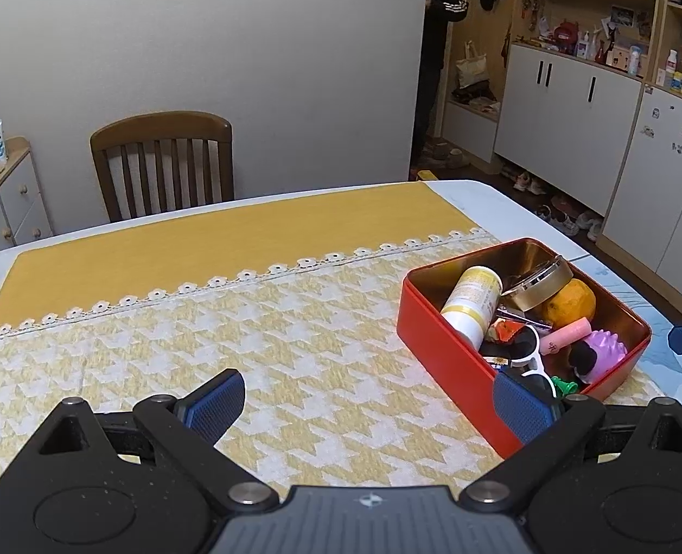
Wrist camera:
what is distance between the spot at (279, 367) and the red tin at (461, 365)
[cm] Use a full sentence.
As the crow flies, the spot at (279, 367) to the red tin at (461, 365) is 15.2cm.
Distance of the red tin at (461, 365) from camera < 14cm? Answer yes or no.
no
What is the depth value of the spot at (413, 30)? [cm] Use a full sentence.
In camera coordinates, the spot at (413, 30) has a depth of 114.3cm.
